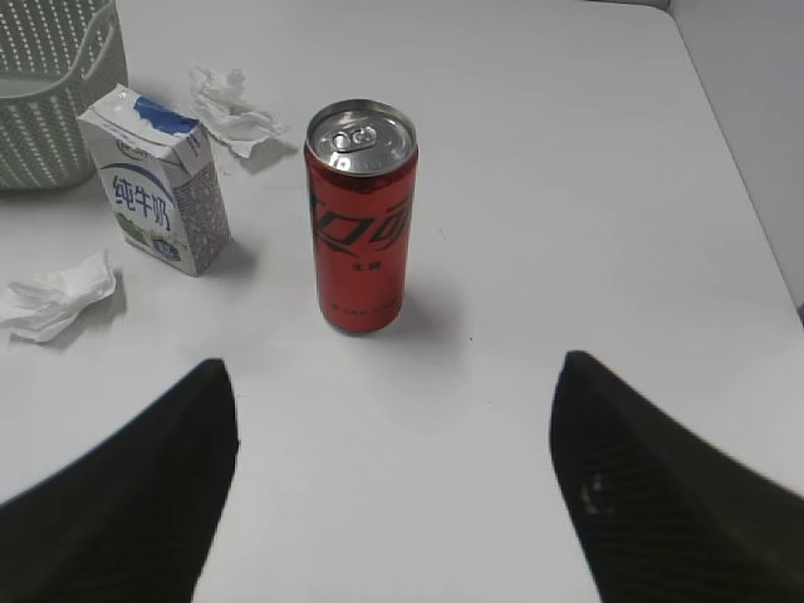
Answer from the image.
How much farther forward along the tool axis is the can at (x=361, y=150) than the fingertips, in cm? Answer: 19.0
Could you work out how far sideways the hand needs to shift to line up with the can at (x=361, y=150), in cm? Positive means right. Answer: -1.4
